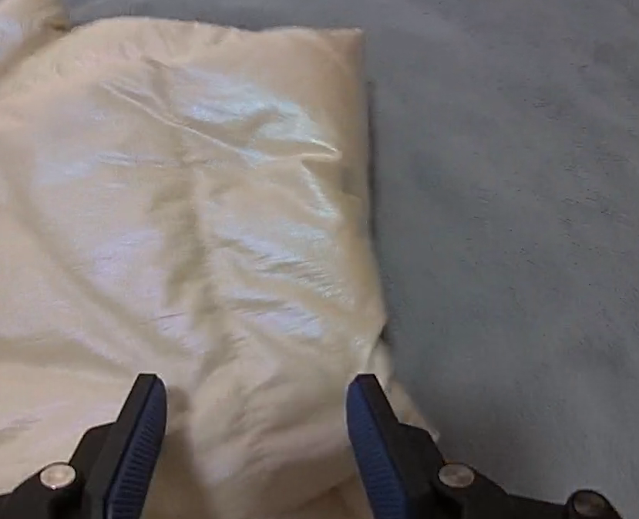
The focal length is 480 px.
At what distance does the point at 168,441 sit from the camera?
4.60 inches

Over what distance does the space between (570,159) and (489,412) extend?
0.446ft

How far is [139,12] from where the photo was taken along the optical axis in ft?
1.012

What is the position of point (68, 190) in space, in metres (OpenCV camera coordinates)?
(-0.090, -0.025, 0.153)

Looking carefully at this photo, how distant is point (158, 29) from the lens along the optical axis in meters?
0.247

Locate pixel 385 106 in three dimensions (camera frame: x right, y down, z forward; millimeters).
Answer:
(36, -79, 238)

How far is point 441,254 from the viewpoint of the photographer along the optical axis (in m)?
0.194

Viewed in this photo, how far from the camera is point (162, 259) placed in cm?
13.9

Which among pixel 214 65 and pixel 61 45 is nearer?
pixel 214 65

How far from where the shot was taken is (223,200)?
152 mm

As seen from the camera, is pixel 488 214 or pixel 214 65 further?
pixel 488 214

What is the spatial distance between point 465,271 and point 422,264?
0.060 feet

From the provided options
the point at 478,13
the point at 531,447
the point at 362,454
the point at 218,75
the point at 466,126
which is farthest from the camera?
the point at 478,13

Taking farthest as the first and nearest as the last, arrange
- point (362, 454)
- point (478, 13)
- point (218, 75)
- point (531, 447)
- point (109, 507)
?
point (478, 13)
point (218, 75)
point (531, 447)
point (362, 454)
point (109, 507)

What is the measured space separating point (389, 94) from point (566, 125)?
0.100m

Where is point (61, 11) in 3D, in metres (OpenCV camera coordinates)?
(-0.172, -0.174, 0.258)

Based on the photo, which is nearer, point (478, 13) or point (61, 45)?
point (61, 45)

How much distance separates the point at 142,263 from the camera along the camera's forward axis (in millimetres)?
138

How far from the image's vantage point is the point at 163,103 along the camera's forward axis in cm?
16.7

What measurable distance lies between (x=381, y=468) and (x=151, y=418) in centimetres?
5.1

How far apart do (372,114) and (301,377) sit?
6.14 inches

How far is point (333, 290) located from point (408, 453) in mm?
64

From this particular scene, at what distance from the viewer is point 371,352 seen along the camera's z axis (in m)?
0.136
